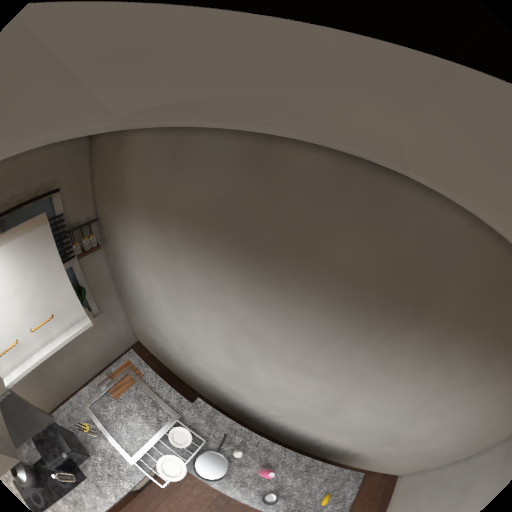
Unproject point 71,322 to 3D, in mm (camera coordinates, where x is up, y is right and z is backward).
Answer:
(-472, -1308, -981)

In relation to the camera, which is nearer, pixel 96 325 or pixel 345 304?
pixel 345 304

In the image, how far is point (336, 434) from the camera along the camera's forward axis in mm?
1051

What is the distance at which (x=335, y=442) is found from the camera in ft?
3.72

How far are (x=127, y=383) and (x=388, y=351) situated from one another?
188.8cm

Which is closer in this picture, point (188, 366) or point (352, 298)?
point (352, 298)

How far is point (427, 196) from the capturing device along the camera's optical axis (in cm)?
36.5

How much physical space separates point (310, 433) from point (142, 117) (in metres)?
2.02

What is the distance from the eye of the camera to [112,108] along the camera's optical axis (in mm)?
53

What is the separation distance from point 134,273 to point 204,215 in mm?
1038

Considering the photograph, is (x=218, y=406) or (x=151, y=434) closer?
(x=151, y=434)

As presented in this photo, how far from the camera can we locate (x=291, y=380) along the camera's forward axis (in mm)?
956

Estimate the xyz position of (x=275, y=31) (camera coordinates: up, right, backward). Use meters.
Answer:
(0.020, 0.002, -0.010)

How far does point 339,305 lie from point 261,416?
157.7 centimetres

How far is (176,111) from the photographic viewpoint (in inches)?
3.53

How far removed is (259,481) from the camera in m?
0.82

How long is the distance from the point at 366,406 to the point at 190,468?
1.28 metres

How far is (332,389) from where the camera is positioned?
0.83 metres

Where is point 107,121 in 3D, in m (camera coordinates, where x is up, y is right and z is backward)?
(0.111, -0.123, -0.112)

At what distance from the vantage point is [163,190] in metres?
0.83

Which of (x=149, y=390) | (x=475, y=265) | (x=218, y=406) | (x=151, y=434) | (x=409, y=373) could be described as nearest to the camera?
(x=475, y=265)

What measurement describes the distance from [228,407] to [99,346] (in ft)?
5.71

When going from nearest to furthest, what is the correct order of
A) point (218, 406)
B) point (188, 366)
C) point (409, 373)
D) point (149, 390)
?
point (409, 373), point (149, 390), point (188, 366), point (218, 406)
